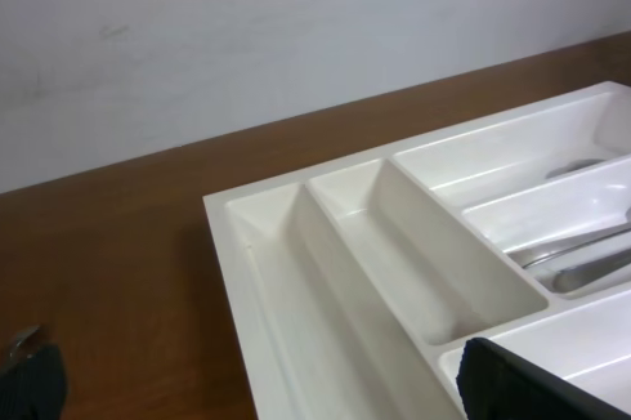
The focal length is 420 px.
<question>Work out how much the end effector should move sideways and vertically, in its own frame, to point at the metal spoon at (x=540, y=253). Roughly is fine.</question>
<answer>Right: 21 cm; down: 9 cm.</answer>
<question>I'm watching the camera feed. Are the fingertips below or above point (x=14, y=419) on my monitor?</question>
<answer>Above.</answer>
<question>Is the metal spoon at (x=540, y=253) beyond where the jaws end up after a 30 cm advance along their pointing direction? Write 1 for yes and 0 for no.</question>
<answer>0</answer>
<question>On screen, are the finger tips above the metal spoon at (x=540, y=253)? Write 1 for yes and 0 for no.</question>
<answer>0.</answer>
